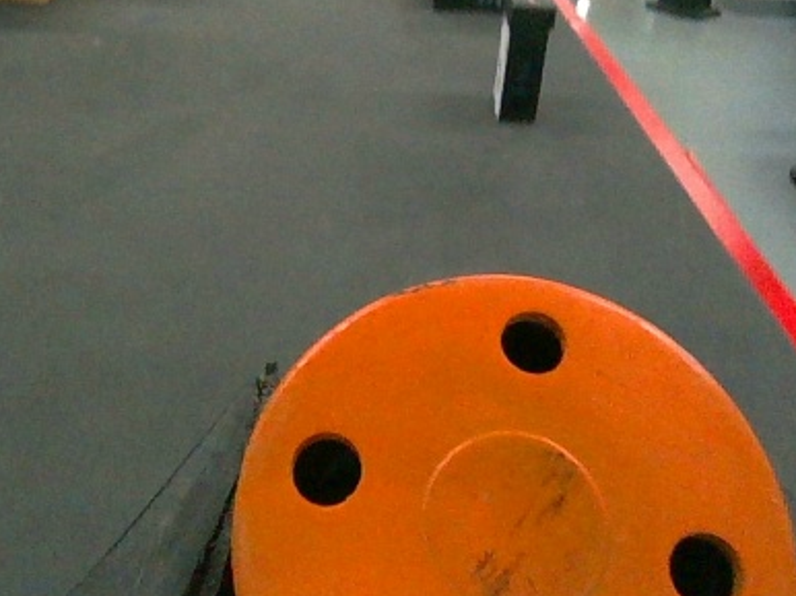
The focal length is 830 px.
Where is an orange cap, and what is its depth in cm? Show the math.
Pixel: (512, 508)
Endpoints: (236, 487), (780, 487)
Size in pixels = 780 - 236 = 544 px
Real size ≈ 4.5 cm
Depth = focal length * real size / size in pixels = 830 * 4.5 / 544 = 6.9 cm
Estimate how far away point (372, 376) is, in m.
0.071
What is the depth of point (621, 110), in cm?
95.8
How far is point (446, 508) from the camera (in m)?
0.067
